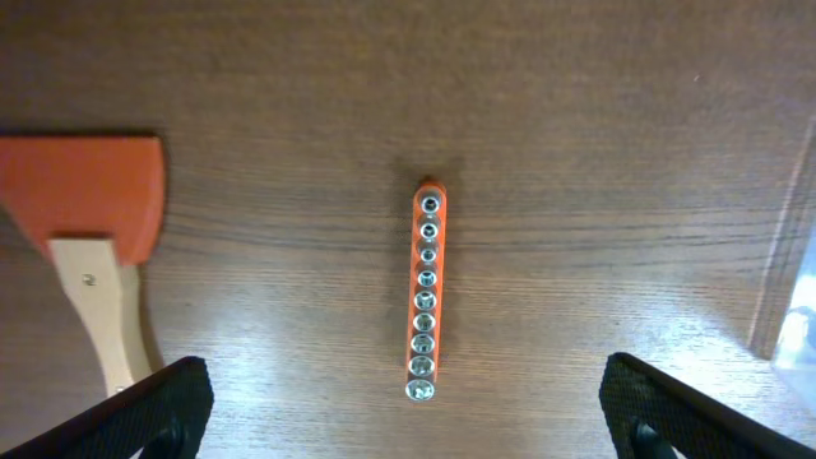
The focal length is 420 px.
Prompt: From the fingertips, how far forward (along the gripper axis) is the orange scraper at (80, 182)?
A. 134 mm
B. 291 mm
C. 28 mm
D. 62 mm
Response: A

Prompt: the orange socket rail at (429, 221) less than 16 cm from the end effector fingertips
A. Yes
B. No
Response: A

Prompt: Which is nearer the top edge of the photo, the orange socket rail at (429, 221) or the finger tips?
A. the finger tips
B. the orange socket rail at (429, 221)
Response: B

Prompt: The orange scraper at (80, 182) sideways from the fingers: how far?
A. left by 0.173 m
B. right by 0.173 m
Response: A

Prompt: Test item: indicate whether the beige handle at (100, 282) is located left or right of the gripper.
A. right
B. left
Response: B

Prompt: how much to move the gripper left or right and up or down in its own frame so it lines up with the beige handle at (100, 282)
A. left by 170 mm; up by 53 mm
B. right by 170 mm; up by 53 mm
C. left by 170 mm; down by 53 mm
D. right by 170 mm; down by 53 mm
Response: C

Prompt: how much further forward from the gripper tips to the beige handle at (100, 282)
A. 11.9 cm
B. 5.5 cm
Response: A

